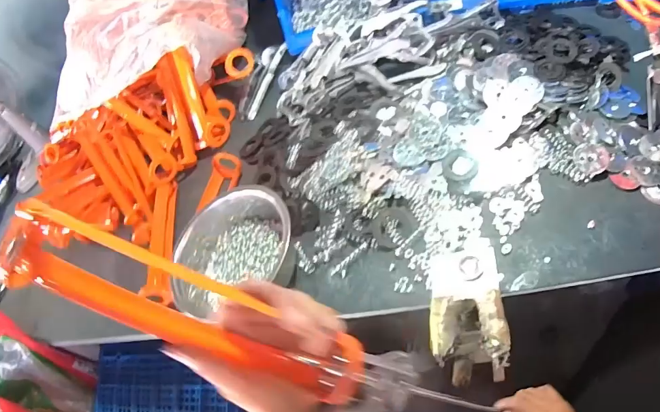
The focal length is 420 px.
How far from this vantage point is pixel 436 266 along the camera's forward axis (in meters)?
0.472

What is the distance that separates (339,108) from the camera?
67.2 cm

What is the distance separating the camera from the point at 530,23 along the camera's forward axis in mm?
669

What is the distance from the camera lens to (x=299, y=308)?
259 millimetres

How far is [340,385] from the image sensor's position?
286 mm

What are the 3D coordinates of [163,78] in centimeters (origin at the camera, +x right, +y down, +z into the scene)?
(-34.0, -26.0, 77.0)

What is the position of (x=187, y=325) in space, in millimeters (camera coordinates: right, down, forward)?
(-97, 75, 259)

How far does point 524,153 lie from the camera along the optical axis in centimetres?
50.0

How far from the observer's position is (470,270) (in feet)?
1.472

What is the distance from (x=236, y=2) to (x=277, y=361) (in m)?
0.787

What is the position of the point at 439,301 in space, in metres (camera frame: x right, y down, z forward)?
(0.114, 0.100, 0.421)

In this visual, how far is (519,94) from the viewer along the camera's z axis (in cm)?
52.9

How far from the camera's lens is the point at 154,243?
645mm
